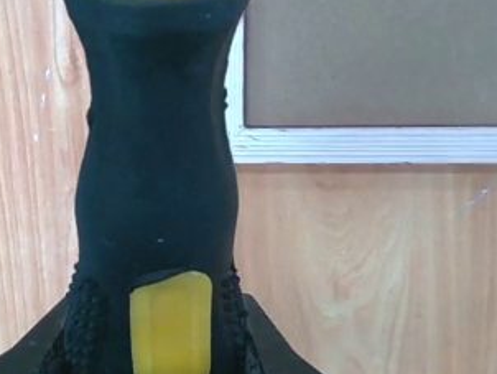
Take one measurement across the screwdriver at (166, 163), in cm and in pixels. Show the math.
Real span: about 2.0 cm
Edge pixels: (81, 163), (232, 163)
Span in the image = 232 - 81 = 151 px
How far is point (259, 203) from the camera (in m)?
0.309
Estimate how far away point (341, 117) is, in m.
0.292
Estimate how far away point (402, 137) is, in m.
0.286
